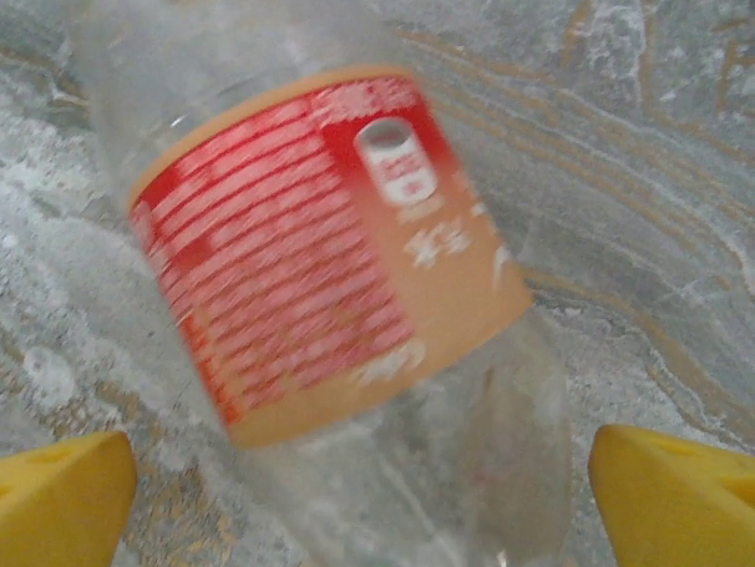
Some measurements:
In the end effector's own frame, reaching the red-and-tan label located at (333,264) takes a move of 0.5 cm left, 4.3 cm up and 0.8 cm back.
